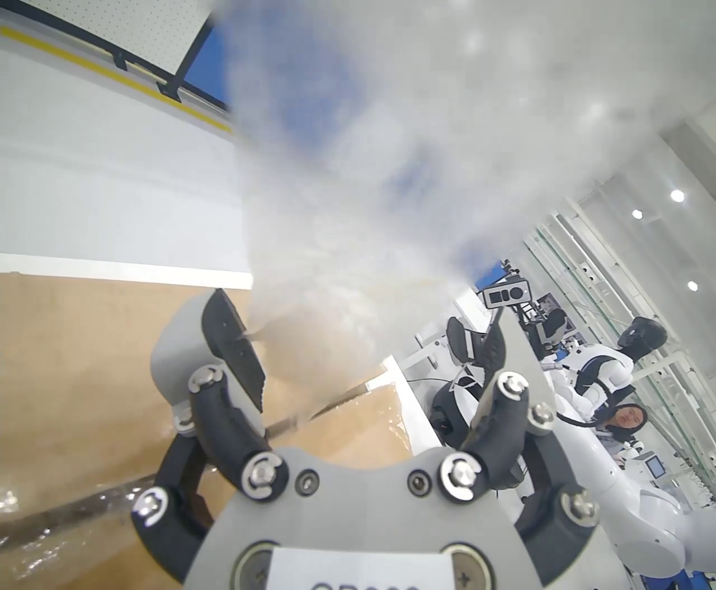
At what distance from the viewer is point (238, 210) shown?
5.127 ft

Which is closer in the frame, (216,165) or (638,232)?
(216,165)

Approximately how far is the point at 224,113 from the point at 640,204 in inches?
364.54

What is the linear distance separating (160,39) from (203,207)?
1.096 m

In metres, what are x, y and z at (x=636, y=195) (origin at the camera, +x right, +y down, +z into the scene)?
(6.999, -2.584, 6.318)

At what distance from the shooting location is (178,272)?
1.229 feet

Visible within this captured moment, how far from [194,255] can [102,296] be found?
3.293ft

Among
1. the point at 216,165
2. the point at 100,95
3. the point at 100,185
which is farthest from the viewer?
the point at 216,165

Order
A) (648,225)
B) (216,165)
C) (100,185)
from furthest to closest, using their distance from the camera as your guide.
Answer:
(648,225)
(216,165)
(100,185)

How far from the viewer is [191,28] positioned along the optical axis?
1.441 metres

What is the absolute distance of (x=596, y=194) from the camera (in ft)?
23.152

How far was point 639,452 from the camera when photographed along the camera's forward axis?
12.396ft

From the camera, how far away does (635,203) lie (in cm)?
636.8

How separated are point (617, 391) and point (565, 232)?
782.5 cm

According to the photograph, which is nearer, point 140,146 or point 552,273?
point 140,146

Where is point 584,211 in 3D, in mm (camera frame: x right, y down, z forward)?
(6192, -2385, 7216)

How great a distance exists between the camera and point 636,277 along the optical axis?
6492 mm

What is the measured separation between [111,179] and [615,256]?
9578 millimetres

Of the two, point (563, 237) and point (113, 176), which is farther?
point (563, 237)

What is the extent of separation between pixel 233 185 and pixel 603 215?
9245mm

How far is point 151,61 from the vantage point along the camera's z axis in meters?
1.471

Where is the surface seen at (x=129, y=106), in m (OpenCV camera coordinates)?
(-1.254, -1.008, 1.313)

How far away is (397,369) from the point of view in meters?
0.678
